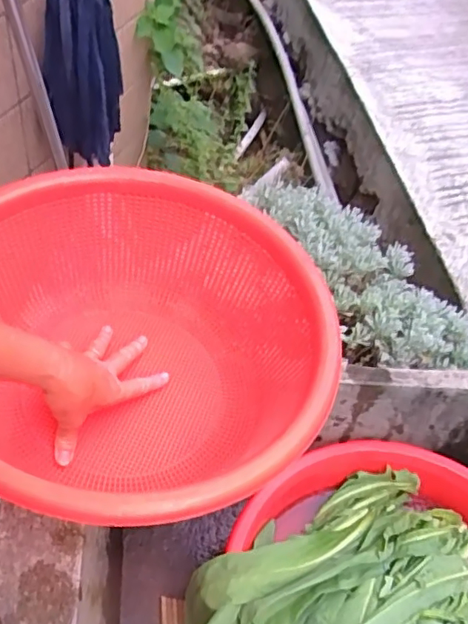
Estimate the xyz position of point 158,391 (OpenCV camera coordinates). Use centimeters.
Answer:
(-8.4, 8.9, 61.3)

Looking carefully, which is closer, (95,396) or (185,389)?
(95,396)

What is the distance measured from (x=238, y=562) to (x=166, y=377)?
0.215 meters

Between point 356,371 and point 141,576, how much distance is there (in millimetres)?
370

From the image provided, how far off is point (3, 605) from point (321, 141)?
206.2 centimetres

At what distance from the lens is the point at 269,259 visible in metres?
0.618

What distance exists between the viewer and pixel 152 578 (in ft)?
2.235

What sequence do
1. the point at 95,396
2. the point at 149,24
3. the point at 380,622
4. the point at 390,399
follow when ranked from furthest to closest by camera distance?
1. the point at 149,24
2. the point at 390,399
3. the point at 380,622
4. the point at 95,396

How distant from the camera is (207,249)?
656mm

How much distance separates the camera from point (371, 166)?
6.319ft

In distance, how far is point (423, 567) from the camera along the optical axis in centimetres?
64.9

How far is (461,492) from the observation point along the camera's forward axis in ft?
2.332

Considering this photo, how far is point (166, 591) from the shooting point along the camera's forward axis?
2.204 ft

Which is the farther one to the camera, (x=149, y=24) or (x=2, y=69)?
(x=149, y=24)

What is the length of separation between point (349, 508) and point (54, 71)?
92.1 centimetres

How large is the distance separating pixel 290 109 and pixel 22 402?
199.8 centimetres

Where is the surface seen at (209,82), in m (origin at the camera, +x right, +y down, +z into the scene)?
(-0.123, -0.976, 2.638)

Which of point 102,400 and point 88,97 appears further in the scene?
point 88,97

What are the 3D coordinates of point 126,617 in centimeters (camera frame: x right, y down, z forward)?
(-13.2, 37.7, 64.9)

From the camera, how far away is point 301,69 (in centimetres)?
231.2

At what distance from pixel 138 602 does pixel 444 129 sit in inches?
66.73

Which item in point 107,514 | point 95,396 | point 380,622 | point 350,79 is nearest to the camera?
point 107,514

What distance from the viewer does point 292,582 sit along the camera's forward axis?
587 millimetres
